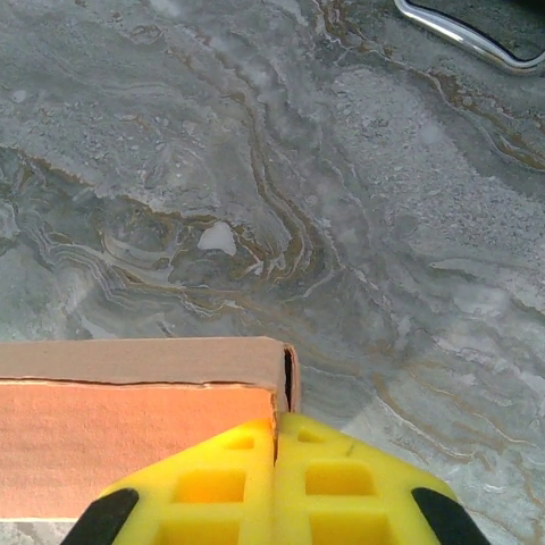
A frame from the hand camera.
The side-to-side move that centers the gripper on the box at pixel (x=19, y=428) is 5.7 centimeters left.
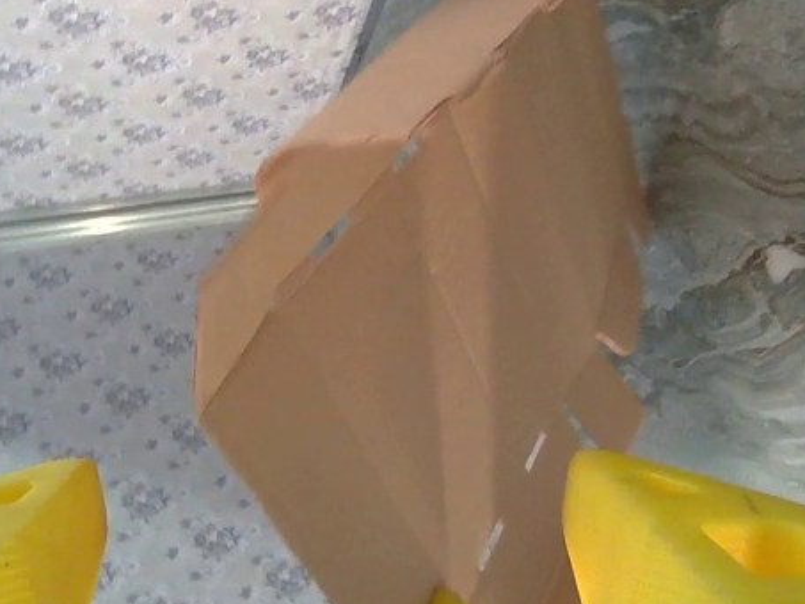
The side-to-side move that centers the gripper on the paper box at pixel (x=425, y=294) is 3.0 centimeters right.
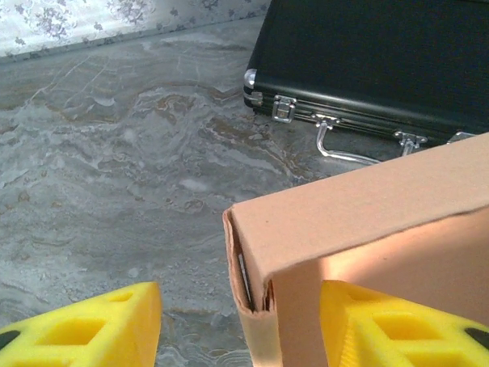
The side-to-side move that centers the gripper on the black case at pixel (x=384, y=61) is 16.4 centimeters right.
